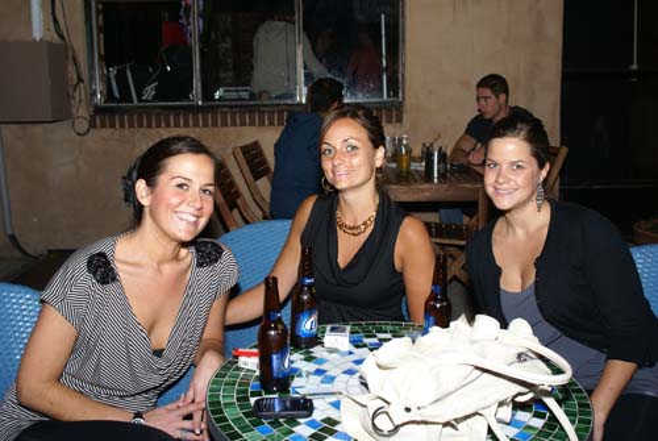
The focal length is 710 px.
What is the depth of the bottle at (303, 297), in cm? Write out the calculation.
Edges: (304, 246), (303, 348)
True size ≈ 23.6 cm
Size in the image = √((304 − 303)² + (348 − 246)²) = 102 px
Depth = focal length × true size ÷ size in the image = 710 × 23.6 ÷ 102 = 164.3 cm
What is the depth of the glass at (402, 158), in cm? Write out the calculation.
Edges: (403, 135), (403, 177)
True size ≈ 23.4 cm
Size in the image = 177 − 135 = 42 px
Depth = focal length × true size ÷ size in the image = 710 × 23.4 ÷ 42 = 395.6 cm
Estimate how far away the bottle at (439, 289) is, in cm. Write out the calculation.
Edges: (442, 253), (436, 326)
True size ≈ 16.9 cm
Size in the image = √((442 − 436)² + (326 − 253)²) = 73 px
Depth = focal length × true size ÷ size in the image = 710 × 16.9 ÷ 73 = 164.4 cm
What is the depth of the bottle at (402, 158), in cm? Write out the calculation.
Edges: (404, 134), (403, 177)
True size ≈ 23.5 cm
Size in the image = √((404 − 403)² + (177 − 134)²) = 43 px
Depth = focal length × true size ÷ size in the image = 710 × 23.5 ÷ 43 = 388.0 cm
